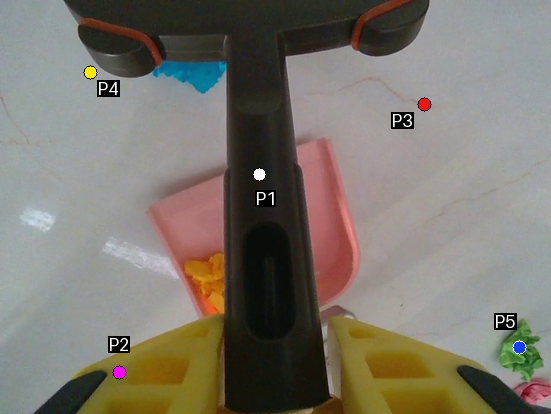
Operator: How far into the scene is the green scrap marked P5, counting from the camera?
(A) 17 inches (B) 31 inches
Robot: A
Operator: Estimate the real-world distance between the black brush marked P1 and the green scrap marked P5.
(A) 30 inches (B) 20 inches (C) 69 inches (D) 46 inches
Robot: B
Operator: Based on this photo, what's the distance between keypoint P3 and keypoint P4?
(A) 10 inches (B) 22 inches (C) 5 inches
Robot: A
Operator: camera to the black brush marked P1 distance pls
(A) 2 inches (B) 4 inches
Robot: B
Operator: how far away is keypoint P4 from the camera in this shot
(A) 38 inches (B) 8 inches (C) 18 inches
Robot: B
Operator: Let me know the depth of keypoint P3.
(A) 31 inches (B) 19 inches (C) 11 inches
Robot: C
